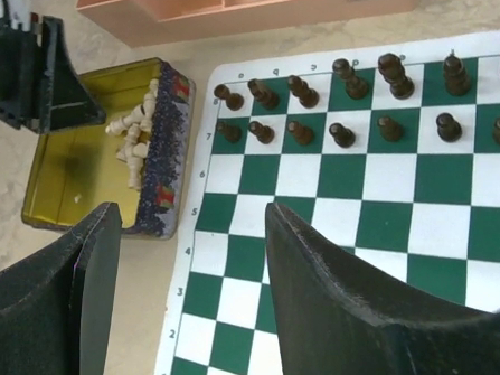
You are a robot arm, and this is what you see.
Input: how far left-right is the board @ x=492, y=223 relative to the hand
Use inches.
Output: 7.7 in right
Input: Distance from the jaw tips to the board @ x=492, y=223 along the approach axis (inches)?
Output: 3.3 in
